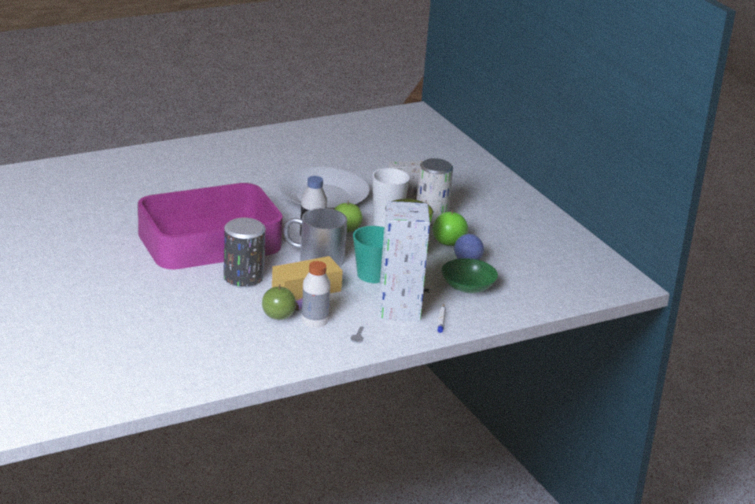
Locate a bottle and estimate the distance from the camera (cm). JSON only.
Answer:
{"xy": [315, 296], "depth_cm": 265.3}

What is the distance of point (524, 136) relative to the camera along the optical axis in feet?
10.596

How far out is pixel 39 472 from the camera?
334.0 cm

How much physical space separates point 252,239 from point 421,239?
31.4cm

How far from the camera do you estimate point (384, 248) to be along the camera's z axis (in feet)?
8.832

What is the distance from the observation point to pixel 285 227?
2879 mm

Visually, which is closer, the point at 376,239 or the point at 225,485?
the point at 376,239

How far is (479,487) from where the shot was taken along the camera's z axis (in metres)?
3.399

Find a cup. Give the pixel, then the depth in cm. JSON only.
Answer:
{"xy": [369, 253], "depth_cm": 279.2}

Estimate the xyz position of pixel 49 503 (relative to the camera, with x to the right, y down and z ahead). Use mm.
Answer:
(-698, 535, 3249)

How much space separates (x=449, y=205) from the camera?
313.3cm

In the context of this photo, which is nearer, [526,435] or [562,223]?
[562,223]

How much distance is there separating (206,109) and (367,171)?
1937mm

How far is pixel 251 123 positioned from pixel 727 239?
5.185 feet

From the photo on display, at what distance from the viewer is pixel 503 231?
119.97 inches

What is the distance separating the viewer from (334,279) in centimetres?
277.9

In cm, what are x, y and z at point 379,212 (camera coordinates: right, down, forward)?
(0.4, -7.8, 299.0)

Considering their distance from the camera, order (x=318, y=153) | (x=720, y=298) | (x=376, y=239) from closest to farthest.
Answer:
1. (x=376, y=239)
2. (x=318, y=153)
3. (x=720, y=298)

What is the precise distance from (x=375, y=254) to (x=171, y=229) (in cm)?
43.1
